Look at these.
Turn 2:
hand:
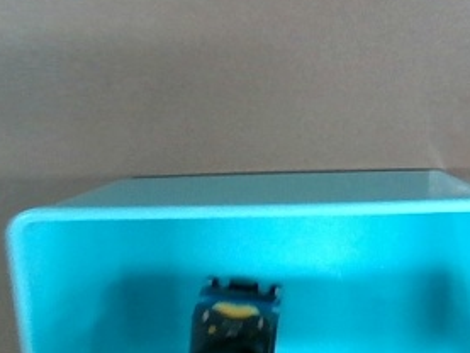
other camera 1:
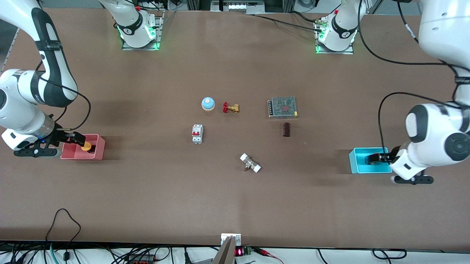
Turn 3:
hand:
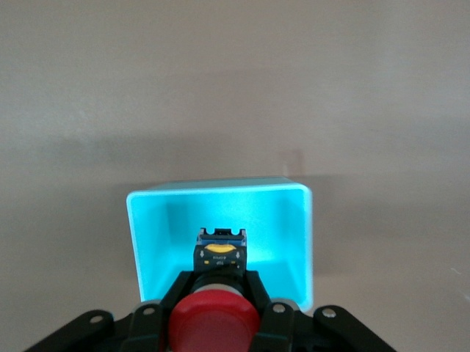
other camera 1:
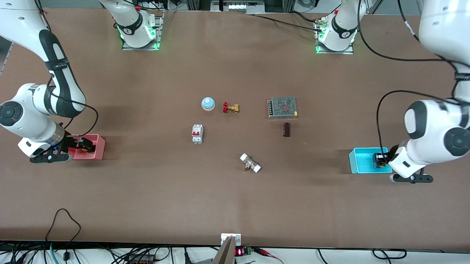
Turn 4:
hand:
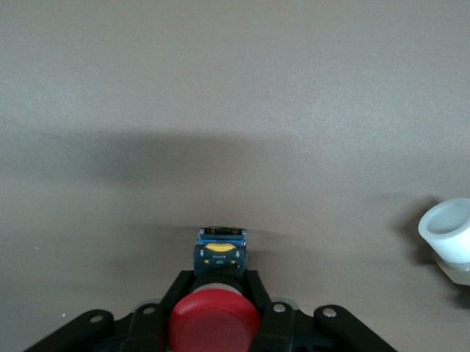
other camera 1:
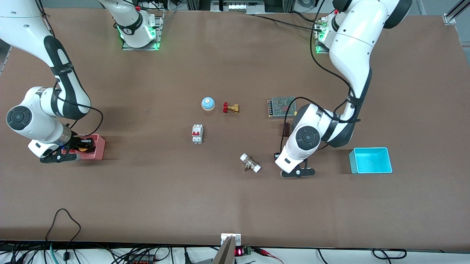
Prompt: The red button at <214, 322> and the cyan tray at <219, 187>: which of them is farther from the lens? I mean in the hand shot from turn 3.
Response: The cyan tray

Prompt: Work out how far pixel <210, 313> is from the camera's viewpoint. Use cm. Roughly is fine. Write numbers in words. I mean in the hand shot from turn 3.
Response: Ten centimetres

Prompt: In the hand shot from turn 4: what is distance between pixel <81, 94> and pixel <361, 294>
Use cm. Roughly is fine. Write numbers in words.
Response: Twenty-two centimetres

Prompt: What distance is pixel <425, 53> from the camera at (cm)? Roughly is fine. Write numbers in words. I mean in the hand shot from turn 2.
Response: Twenty-three centimetres

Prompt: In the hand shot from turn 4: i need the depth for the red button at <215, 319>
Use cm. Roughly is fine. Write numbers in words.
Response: Eleven centimetres

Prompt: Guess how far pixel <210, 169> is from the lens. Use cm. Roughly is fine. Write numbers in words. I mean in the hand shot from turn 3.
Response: Twenty-eight centimetres

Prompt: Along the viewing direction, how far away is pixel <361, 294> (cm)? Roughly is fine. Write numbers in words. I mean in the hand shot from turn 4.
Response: Nineteen centimetres

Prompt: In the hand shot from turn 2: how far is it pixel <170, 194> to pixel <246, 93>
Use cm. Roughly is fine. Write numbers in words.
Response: Five centimetres

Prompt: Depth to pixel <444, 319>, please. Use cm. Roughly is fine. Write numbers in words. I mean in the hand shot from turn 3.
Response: Thirty-one centimetres

